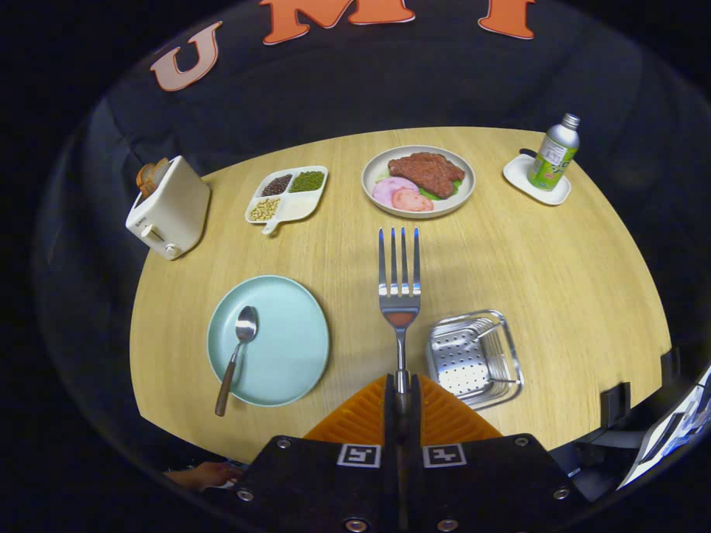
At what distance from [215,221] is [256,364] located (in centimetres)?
38.3

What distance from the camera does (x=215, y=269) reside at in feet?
1.435

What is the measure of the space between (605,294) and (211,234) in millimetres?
762

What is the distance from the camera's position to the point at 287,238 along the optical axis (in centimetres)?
43.3

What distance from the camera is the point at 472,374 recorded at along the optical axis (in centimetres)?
25.2

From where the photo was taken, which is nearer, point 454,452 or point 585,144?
point 454,452

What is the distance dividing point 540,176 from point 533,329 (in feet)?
1.064

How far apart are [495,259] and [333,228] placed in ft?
0.858

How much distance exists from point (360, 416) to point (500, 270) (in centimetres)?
31.3

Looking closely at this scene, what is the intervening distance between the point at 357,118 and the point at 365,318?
598 millimetres

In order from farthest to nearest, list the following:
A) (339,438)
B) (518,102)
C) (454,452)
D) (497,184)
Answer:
(518,102)
(497,184)
(339,438)
(454,452)

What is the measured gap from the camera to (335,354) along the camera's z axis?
0.315m

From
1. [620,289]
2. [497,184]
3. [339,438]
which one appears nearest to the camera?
[339,438]

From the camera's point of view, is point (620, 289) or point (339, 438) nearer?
point (339, 438)

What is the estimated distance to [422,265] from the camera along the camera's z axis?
350 mm

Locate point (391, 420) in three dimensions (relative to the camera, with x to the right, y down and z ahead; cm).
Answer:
(1.2, 7.4, 8.8)

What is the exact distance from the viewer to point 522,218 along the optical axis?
35.2cm

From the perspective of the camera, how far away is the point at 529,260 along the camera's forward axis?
0.315 metres

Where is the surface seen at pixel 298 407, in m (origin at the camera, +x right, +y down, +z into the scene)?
(-0.087, 0.214, 0.287)

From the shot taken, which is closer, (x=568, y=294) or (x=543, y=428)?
(x=543, y=428)

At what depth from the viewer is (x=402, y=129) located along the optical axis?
0.561 metres

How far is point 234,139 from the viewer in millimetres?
657

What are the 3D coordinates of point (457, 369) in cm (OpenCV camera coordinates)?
(11.6, 14.0, 25.9)
